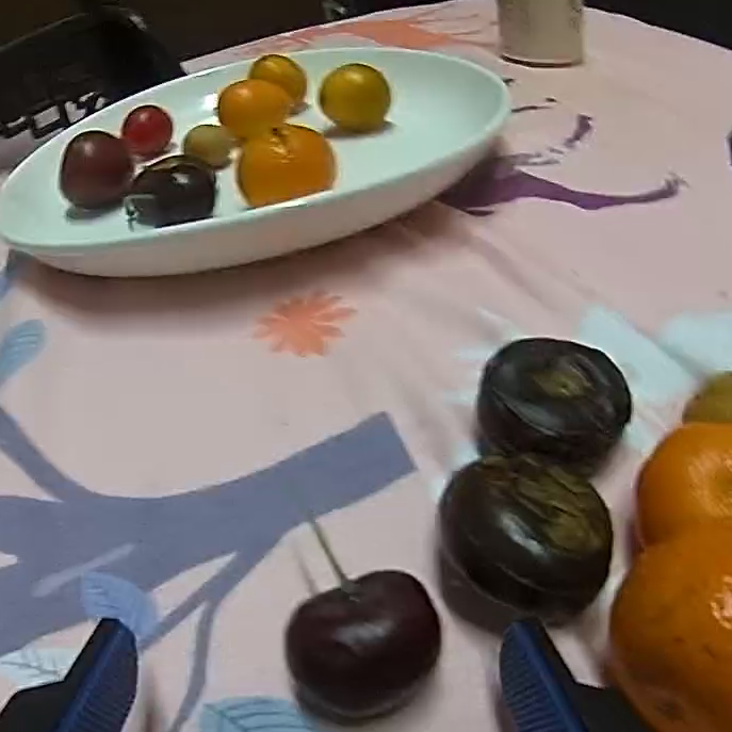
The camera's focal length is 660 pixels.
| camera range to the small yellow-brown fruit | 14 cm |
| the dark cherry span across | 3 cm |
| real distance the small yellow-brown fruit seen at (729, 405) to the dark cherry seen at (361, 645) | 11 cm |
